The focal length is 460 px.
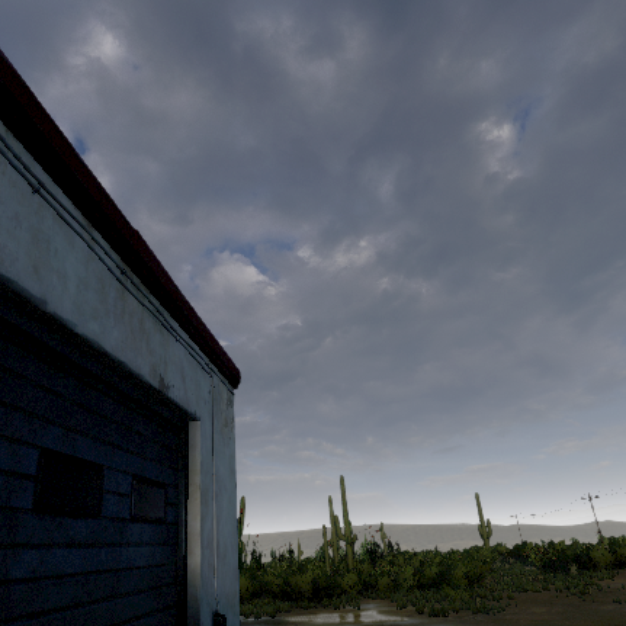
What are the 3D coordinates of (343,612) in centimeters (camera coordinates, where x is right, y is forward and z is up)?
(124, 1851, -1270)

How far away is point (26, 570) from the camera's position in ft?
6.76

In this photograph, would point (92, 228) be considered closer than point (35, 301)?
No

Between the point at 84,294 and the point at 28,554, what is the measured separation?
149 centimetres

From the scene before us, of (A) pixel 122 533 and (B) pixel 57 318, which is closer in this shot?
(B) pixel 57 318

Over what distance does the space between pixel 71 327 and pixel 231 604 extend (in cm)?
372

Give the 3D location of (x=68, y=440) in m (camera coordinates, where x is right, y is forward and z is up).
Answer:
(-1.48, 2.60, -0.77)

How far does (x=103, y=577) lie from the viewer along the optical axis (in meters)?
2.69

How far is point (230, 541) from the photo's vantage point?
491cm

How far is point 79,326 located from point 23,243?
0.57 m

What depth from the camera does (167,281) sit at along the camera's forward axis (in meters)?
4.01

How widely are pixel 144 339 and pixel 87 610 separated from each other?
1.89m

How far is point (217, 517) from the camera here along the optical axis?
459 cm

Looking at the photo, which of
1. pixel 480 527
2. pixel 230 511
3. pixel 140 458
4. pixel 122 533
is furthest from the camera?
pixel 480 527

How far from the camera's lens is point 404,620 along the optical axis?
48.0ft

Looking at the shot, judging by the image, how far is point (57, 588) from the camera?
7.37 feet

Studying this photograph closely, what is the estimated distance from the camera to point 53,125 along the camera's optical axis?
2606 mm

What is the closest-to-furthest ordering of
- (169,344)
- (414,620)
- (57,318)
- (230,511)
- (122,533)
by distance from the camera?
(57,318), (122,533), (169,344), (230,511), (414,620)

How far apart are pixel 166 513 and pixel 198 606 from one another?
882 millimetres

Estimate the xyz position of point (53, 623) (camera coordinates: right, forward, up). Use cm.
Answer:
(-138, 216, -164)

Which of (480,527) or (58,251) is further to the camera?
(480,527)

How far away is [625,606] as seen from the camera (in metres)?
15.2

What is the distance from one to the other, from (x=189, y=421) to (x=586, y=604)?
18418 millimetres
